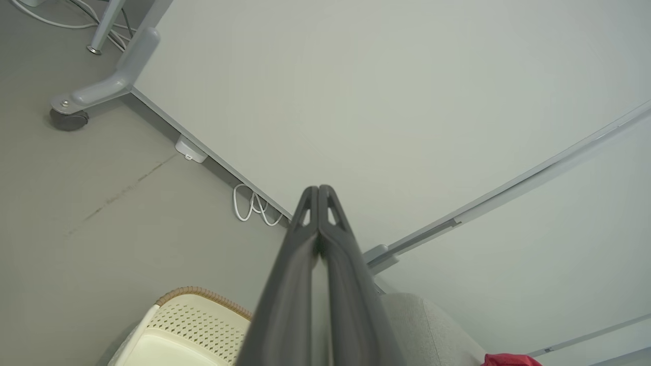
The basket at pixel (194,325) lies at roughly 0.457 metres from the camera.
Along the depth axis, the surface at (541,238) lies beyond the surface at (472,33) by 0.311 metres.
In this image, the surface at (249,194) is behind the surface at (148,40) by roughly 0.297 metres.
